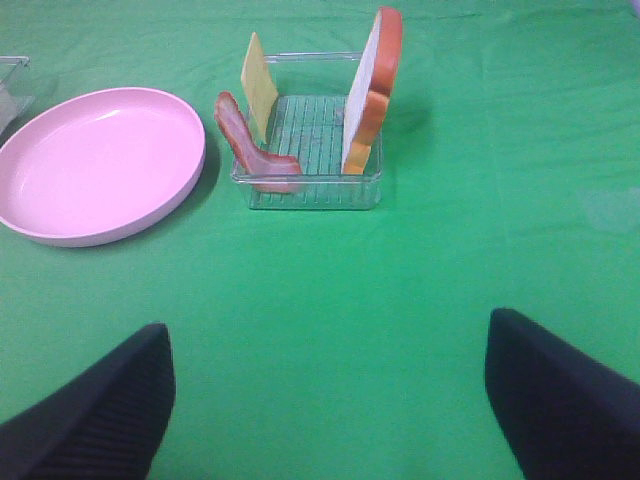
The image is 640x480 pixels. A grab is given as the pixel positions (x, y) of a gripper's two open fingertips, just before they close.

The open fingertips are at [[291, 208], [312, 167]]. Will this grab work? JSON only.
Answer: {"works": true}

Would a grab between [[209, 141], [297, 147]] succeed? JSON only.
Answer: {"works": true}

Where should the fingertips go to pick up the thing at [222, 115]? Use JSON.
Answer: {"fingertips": [[290, 210], [311, 162]]}

